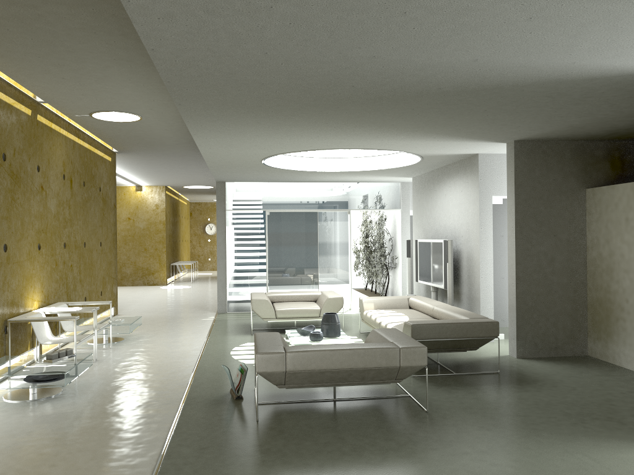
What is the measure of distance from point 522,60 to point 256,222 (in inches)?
322

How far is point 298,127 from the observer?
19.2 ft

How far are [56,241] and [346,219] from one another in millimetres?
5798

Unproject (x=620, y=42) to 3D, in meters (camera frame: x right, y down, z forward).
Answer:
(1.86, -1.20, 3.36)

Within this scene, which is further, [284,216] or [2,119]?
[284,216]

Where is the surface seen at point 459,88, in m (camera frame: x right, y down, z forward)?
(1.13, -1.19, 4.36)

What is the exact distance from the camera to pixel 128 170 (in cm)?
1402

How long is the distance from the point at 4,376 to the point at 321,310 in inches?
188

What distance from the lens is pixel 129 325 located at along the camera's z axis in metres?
7.90

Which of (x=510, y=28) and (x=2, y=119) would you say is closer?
(x=510, y=28)

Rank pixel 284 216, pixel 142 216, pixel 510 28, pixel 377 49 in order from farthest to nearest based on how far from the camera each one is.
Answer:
1. pixel 142 216
2. pixel 284 216
3. pixel 377 49
4. pixel 510 28

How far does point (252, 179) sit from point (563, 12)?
8483 millimetres

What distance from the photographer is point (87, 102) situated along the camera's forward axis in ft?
23.2

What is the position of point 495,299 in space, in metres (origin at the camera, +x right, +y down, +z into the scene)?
(2.60, 0.91, 8.03)

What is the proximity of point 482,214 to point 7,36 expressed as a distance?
6.07 metres

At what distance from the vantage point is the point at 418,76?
13.2ft

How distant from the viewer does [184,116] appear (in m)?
5.26

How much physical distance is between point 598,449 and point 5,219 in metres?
6.07

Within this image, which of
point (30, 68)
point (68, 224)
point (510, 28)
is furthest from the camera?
point (68, 224)

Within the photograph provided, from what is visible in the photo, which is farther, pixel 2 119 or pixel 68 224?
pixel 68 224

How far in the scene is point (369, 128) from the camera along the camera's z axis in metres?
5.93

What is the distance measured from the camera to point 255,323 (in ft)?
32.4

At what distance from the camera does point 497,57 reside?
3615 millimetres
